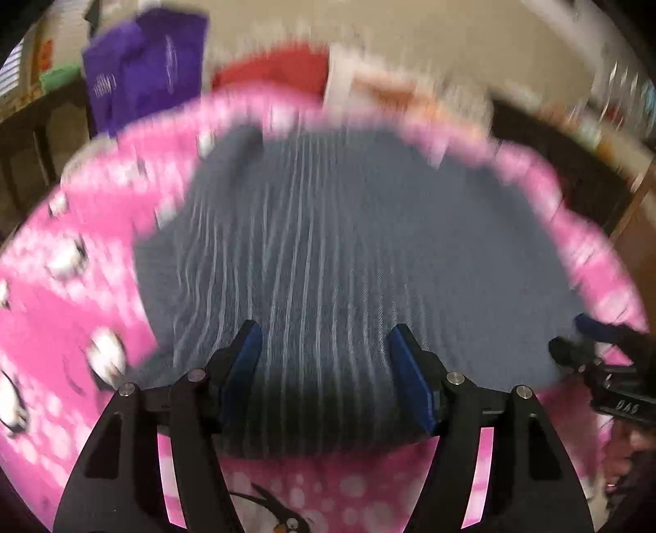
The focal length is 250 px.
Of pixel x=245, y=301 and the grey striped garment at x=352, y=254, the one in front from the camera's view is pixel x=245, y=301.
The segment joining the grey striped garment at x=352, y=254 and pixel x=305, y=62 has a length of 33.8 in.
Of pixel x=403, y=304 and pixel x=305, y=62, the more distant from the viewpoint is pixel x=305, y=62.
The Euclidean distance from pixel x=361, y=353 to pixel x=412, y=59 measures 43.6 in.
